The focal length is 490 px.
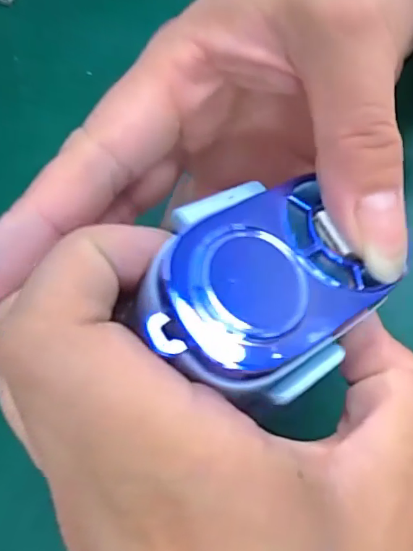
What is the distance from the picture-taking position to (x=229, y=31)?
119mm

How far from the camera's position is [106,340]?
3.63 inches

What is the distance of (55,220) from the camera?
0.370ft

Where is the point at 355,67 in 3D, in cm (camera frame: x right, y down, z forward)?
(3.5, -4.9, 10.5)

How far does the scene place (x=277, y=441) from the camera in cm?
10.1

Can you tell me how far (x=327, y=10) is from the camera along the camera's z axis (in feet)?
0.34

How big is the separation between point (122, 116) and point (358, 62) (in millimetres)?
59

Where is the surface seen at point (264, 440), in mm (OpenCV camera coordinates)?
(12, 30, 98)

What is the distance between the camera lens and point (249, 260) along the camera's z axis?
10.5 centimetres

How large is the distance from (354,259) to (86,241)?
6.0cm

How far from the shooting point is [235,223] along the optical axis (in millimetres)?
108

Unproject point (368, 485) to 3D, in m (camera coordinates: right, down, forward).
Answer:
(0.036, 0.043, 0.110)

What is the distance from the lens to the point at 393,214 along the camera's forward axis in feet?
0.36

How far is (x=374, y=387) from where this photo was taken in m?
0.12
